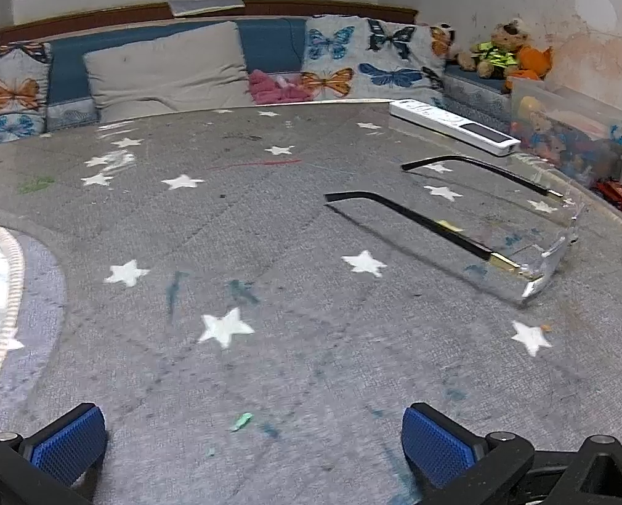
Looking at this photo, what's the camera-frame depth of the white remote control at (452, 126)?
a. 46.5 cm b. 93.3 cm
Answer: a
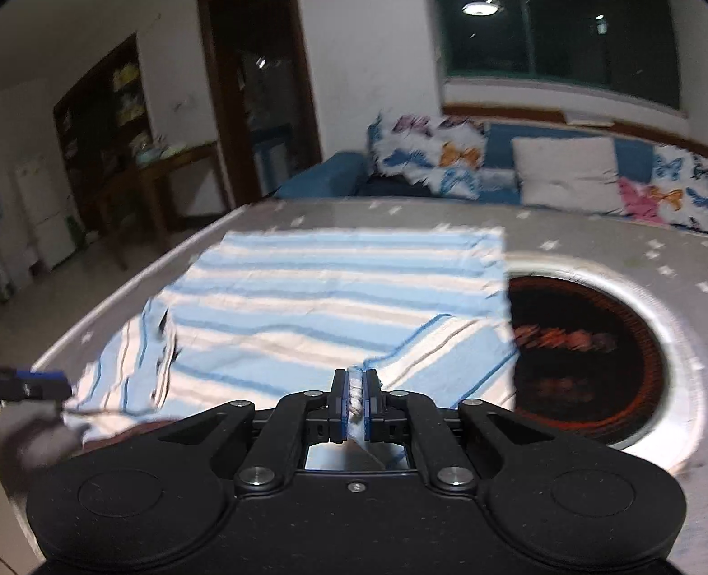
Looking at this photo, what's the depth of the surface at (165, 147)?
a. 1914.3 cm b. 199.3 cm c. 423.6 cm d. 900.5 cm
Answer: b
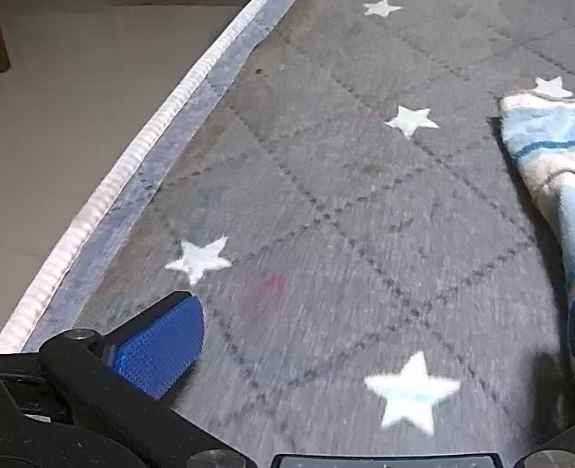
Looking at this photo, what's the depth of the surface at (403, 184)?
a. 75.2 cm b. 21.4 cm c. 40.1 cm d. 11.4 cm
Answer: b
